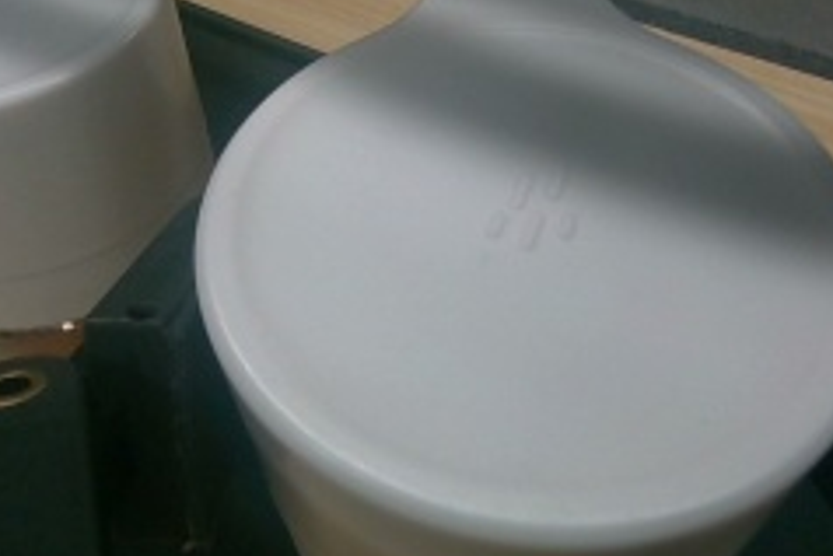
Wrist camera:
The camera sees the lid located at 540,278 at a depth of 6.9 centimetres.
The real-world width of the lid located at 540,278 is close to 6.3 centimetres.
